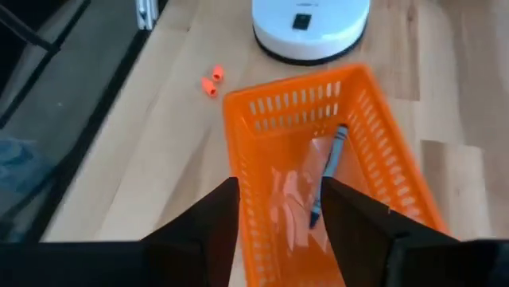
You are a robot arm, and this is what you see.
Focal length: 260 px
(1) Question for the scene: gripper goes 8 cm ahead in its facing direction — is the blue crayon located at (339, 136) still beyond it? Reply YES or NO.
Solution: YES.
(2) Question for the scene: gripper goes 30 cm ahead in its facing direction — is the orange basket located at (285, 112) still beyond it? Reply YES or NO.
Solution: NO.
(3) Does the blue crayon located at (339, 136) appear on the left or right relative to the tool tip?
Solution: Pretty sure it's right.
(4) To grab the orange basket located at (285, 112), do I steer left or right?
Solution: Right for the orange basket located at (285, 112).
